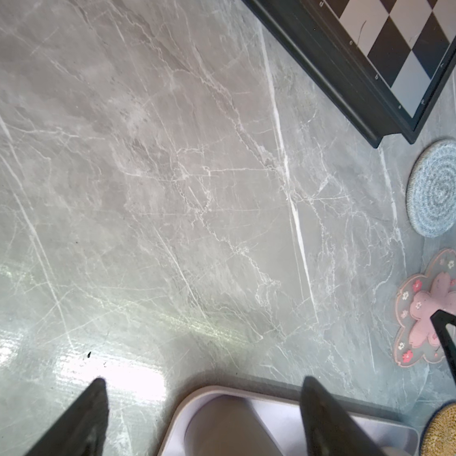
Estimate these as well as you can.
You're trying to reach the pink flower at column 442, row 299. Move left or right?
right

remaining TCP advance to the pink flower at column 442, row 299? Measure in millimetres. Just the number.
229

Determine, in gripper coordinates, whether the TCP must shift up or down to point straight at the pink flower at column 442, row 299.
down

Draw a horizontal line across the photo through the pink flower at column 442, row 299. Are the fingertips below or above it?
below

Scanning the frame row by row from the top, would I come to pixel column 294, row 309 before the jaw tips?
yes

